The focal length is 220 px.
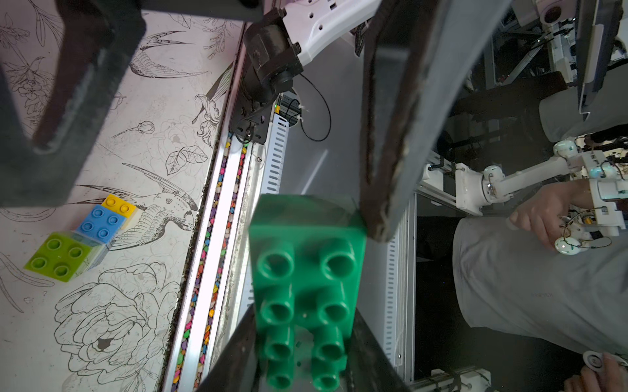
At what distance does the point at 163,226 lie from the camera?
0.333 meters

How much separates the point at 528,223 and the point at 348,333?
26.71 inches

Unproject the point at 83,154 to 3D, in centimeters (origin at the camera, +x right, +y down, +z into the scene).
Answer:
(-7.0, -1.1, 7.0)

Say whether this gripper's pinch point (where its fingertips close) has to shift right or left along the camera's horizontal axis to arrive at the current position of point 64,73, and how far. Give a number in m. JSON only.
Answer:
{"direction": "left", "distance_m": 0.076}

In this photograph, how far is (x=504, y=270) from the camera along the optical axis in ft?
2.169

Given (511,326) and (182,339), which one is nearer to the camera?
(182,339)

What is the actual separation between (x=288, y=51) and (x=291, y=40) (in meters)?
0.015

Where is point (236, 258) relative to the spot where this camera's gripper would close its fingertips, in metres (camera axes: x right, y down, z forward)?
(-0.117, 0.056, 0.284)

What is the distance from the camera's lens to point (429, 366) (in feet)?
2.144

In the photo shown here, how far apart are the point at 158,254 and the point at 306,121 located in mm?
364

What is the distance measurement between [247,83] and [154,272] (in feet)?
1.072

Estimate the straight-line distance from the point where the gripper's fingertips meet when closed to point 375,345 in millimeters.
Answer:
39

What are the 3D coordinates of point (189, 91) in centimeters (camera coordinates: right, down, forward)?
(-19.6, -16.1, 37.7)

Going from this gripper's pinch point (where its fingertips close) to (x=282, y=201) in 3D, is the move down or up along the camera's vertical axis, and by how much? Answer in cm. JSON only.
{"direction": "up", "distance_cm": 4.8}

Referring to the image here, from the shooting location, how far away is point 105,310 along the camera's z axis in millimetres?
289

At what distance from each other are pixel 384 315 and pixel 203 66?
2.126ft

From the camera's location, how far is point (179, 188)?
0.351 meters

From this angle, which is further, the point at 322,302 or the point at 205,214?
the point at 205,214

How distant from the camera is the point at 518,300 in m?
0.637

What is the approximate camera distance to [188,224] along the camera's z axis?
351 millimetres

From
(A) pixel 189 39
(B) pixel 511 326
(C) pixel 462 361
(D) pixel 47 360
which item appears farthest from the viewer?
(C) pixel 462 361

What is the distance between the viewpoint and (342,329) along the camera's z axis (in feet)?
0.223

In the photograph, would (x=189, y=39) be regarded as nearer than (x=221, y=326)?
No

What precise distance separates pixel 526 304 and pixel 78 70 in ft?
3.134

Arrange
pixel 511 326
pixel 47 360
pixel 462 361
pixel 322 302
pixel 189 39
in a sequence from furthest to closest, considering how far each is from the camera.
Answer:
pixel 462 361
pixel 511 326
pixel 189 39
pixel 47 360
pixel 322 302

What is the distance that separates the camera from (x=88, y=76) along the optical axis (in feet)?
0.229

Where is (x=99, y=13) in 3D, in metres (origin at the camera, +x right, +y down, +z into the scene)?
(-0.068, -0.056, 0.073)
